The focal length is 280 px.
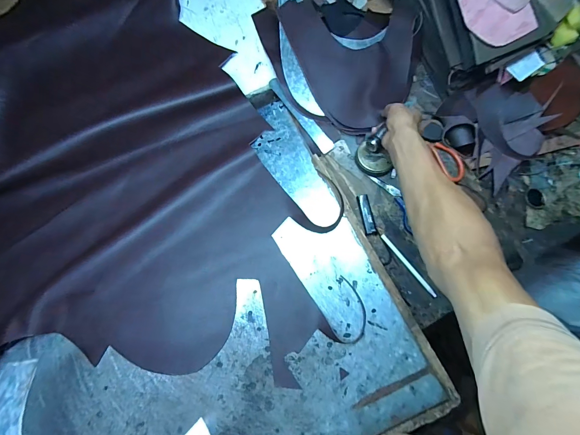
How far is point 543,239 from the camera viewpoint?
543 mm

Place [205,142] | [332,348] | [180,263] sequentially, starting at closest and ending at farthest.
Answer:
[332,348]
[180,263]
[205,142]

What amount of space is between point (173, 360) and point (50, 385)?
0.703 feet

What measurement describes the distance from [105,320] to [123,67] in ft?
1.702

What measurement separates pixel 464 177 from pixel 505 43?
24.6 cm

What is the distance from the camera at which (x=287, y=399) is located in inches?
18.15

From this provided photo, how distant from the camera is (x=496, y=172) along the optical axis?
0.576m

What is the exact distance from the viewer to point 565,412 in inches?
6.09

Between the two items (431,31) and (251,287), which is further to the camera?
(431,31)

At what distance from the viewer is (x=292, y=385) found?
46.5 centimetres

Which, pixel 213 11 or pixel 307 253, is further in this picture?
pixel 213 11

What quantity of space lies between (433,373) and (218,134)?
0.592 m

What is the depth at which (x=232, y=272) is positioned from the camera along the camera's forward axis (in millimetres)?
520

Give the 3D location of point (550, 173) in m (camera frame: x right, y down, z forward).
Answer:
(0.546, -0.093, 0.583)

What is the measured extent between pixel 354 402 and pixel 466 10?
2.384ft

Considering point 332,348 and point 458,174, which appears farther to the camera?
point 458,174

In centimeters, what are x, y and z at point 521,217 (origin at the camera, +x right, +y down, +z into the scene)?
(46.6, 0.1, 56.0)

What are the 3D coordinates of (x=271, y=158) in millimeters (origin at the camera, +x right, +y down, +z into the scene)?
(-39, -122, 574)

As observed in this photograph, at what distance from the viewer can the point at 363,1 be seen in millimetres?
672

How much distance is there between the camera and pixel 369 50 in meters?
0.613

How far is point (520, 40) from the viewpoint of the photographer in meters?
0.512

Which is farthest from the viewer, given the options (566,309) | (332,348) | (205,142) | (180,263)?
(566,309)

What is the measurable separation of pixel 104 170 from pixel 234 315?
381 mm
